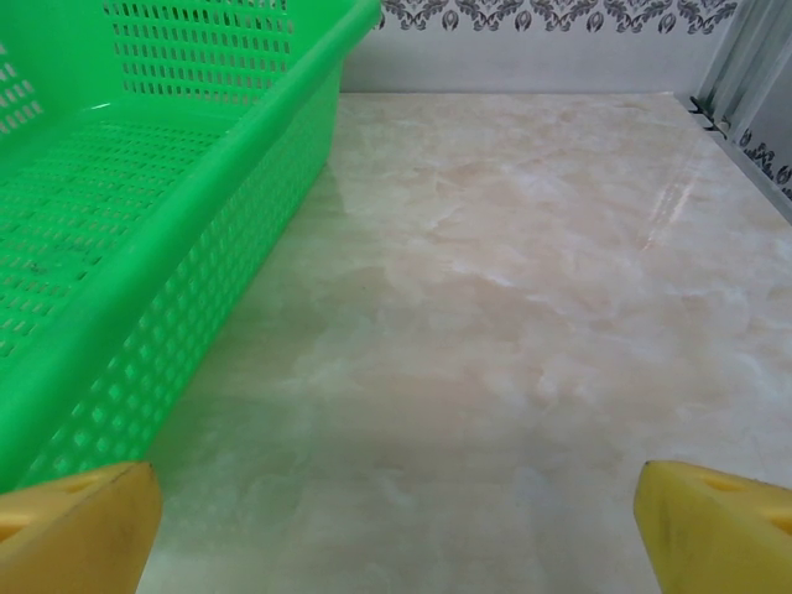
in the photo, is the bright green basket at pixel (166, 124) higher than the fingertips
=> yes
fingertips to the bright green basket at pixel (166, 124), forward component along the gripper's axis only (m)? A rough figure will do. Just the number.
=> 0.29
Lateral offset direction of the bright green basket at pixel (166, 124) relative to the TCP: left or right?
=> left
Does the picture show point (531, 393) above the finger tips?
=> yes
